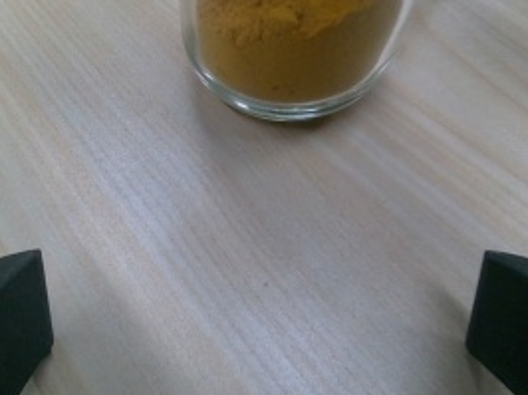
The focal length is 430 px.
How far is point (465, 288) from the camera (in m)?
0.143
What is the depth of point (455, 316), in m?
0.140
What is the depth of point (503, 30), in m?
0.195
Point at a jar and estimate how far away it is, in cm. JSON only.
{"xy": [288, 56], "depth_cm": 14.4}
